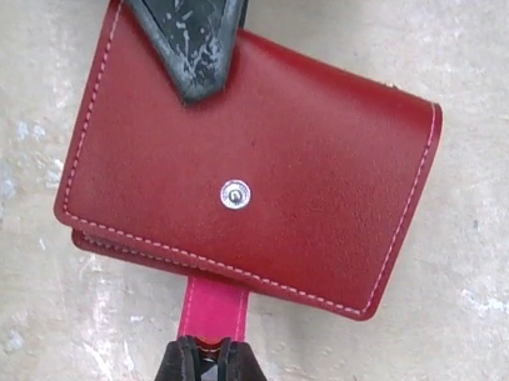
The true width of the card holder at (249, 189) is 7.0 cm.
The length of the card holder at (249, 189) is about 10.1 cm.
Seen from the camera, the card holder at (249, 189) lies at a depth of 16.0 cm.
